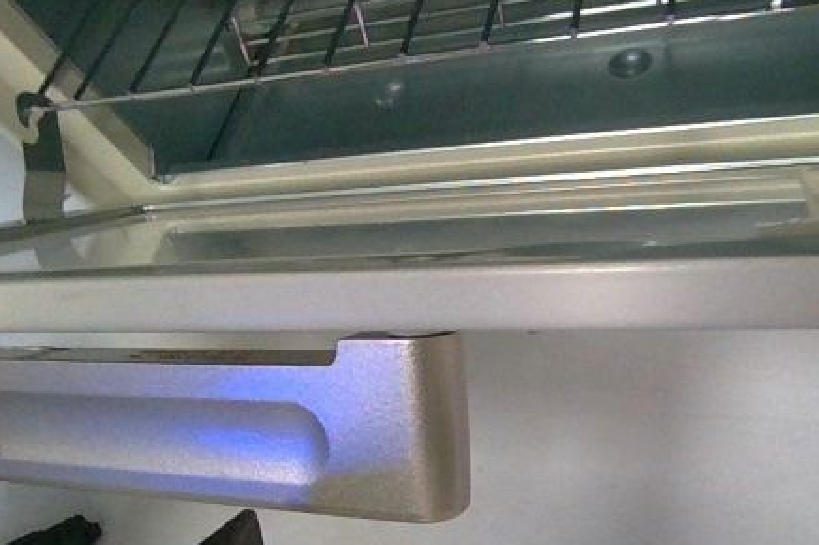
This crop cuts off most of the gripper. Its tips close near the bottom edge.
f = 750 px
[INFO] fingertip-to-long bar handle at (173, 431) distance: 0.071 m.
